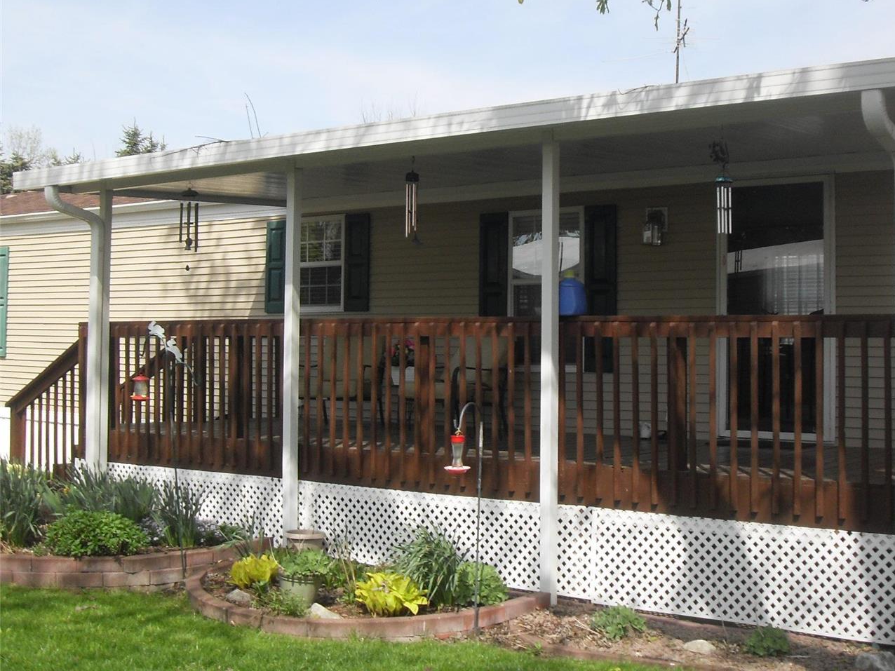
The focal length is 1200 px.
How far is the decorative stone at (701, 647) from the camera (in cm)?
642.0
